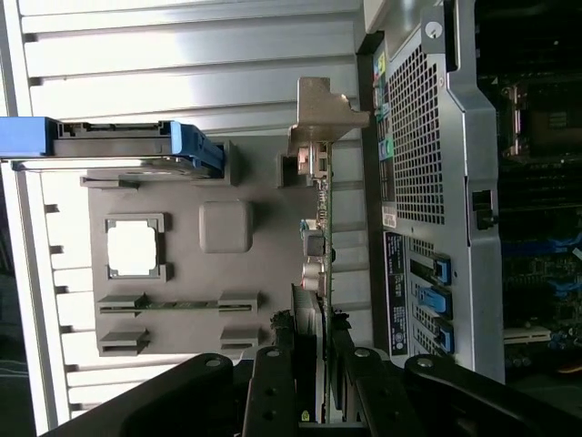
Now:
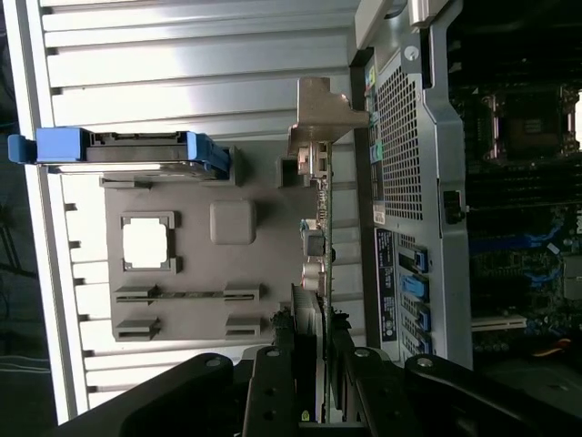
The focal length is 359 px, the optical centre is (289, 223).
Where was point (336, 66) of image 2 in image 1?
[341, 54]
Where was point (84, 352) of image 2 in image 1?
[66, 367]
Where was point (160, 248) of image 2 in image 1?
[148, 253]
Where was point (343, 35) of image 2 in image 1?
[349, 20]
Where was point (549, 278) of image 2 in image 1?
[575, 286]
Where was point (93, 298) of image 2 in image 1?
[76, 307]
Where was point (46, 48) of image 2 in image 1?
[24, 34]
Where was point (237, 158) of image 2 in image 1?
[233, 155]
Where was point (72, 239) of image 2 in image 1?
[53, 244]
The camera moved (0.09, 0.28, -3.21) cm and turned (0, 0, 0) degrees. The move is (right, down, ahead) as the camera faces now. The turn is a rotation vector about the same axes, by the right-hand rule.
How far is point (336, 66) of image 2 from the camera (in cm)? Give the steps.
Same point in image 1: (341, 54)
Lens distortion: small
Corrected for the turn = (341, 54) rotated by (0, 0, 0) degrees = (341, 54)
Parallax in y = 54 − 66 = -12 px
Pixels from centre = 54 − 223 = -169 px
Depth = (focal length × move down − pixels from centre × move ahead) ÷ parallax = (359 × 0.28 − (-169) × (-3.21)) ÷ (-12) = (100.52 − 542.49) ÷ (-12) = -441.97 ÷ (-12) = 36.8 cm
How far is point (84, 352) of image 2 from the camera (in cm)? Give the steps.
Same point in image 1: (66, 367)
Lens distortion: small
Corrected for the turn = (66, 367) rotated by (0, 0, 0) degrees = (66, 367)
Parallax in x = 66 − 84 = -18 px
Pixels from centre = 66 − 289 = -223 px
Depth = (focal length × move right − pixels from centre × move ahead) ÷ parallax = (359 × 0.09 − (-223) × (-3.21)) ÷ (-18) = (32.31 − 715.83) ÷ (-18) = -683.52 ÷ (-18) = 38.0 cm
